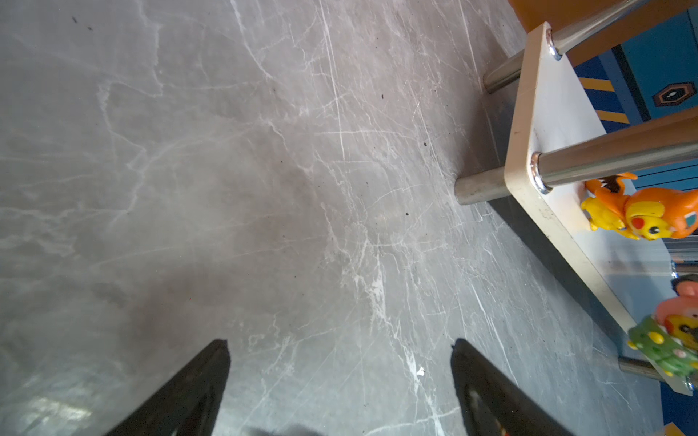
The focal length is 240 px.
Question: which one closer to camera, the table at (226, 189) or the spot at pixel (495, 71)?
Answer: the table at (226, 189)

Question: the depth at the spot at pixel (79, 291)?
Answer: around 98 mm

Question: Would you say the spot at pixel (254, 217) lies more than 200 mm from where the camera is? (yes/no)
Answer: no

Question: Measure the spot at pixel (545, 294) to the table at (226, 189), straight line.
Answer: around 373 mm

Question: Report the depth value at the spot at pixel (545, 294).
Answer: around 301 mm

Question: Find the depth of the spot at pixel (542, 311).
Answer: around 291 mm

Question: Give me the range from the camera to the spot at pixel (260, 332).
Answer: around 130 mm

